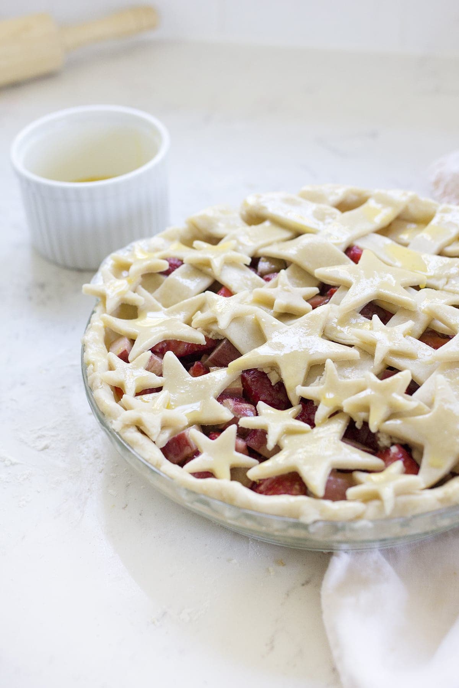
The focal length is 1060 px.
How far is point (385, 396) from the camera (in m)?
0.470
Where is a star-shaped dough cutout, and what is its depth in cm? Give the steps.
Pixel: (316, 456)
Edges: (247, 473), (379, 459)
Size in pixels = √((379 − 247)² + (473 − 459)²) = 133 px
Real size ≈ 5.8 cm
Depth = focal length × real size ÷ size in pixels = 1060 × 5.8 ÷ 133 = 46.2 cm
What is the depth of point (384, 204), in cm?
57.1
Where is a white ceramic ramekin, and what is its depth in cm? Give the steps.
Pixel: (92, 203)
Edges: (45, 257), (136, 111)
Size in pixels = √((136 − 45)² + (257 − 111)²) = 172 px
Real size ≈ 10.2 cm
Depth = focal length × real size ÷ size in pixels = 1060 × 10.2 ÷ 172 = 62.9 cm
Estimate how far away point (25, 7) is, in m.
0.823
